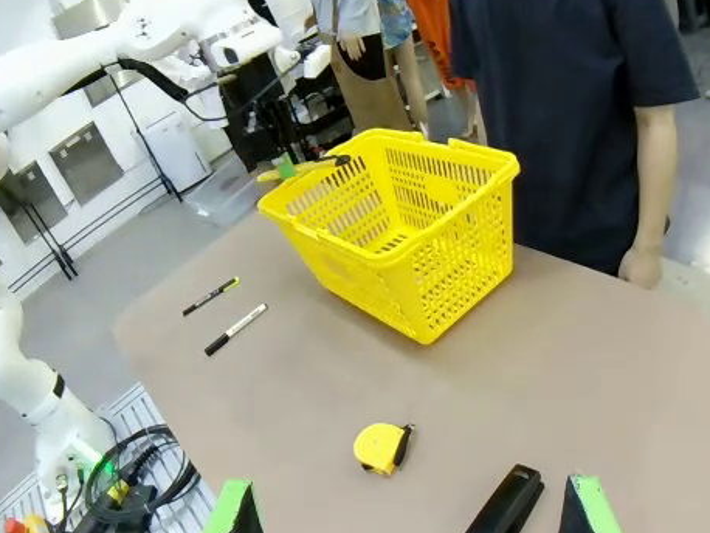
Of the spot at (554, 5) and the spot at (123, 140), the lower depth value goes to the spot at (554, 5).
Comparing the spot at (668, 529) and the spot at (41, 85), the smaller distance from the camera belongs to the spot at (668, 529).
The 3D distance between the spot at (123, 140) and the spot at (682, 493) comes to 180.8 inches.
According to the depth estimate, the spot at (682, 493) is 18.2 inches from the camera.
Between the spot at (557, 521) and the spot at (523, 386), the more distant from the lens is the spot at (523, 386).
